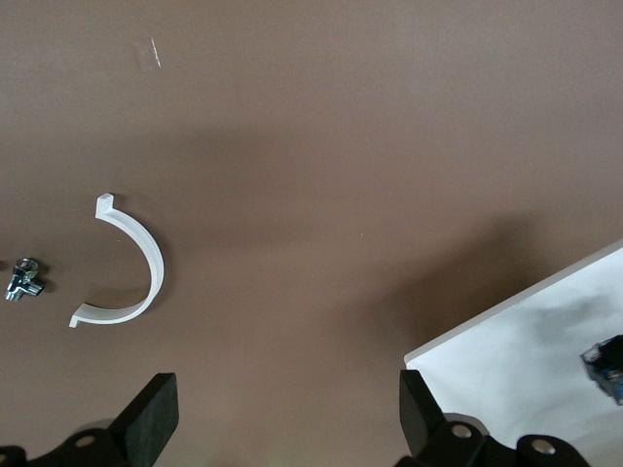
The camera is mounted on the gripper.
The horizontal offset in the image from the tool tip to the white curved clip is 7.4 in left.
